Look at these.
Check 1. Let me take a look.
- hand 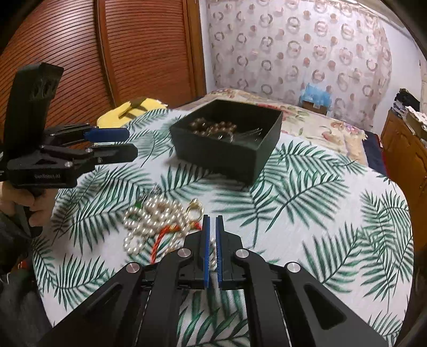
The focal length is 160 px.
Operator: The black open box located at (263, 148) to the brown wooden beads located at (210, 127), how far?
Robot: My estimate is 4.7 inches.
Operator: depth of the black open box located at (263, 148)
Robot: The depth is 7.0 inches.
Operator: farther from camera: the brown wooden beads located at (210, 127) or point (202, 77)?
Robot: I'd go with point (202, 77).
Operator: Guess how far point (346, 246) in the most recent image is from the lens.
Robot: 4.9 inches from the camera.
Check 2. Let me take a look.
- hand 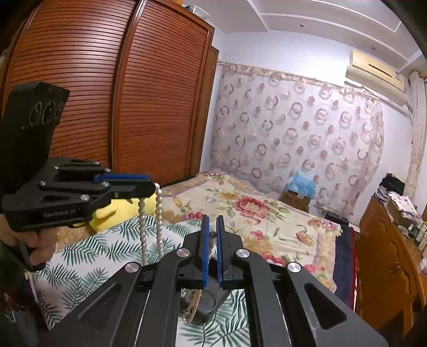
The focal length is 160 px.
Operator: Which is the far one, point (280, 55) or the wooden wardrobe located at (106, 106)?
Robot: I'd go with point (280, 55).
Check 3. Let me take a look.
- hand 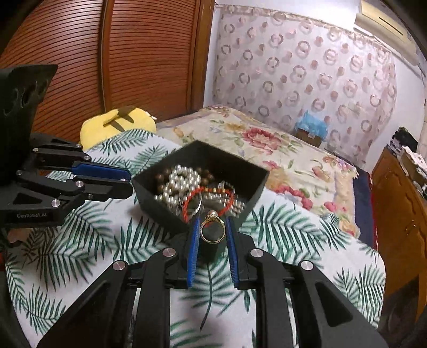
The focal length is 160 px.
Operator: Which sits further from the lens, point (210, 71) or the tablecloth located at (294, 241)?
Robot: Point (210, 71) sits farther back.
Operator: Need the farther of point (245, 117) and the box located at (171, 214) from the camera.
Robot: Farther: point (245, 117)
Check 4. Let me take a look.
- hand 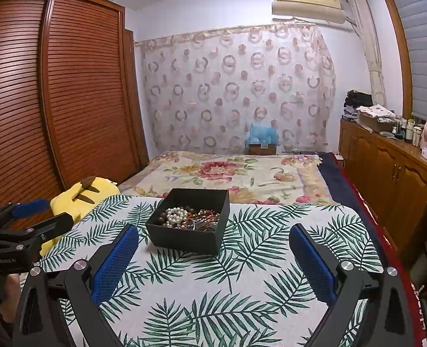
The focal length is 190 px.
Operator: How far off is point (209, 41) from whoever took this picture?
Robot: Approximately 69.2 inches.
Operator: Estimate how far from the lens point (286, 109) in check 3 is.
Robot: The camera is 66.1 inches from point (286, 109) in check 3.
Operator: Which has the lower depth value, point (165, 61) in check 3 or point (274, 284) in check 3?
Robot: point (274, 284) in check 3
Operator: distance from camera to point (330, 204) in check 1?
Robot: It's roughly 6.5 inches from the lens.
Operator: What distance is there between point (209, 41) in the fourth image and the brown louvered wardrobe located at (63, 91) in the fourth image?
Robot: Best guess: 67.0 inches.
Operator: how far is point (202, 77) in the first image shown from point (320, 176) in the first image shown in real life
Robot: The distance is about 86.5 inches.
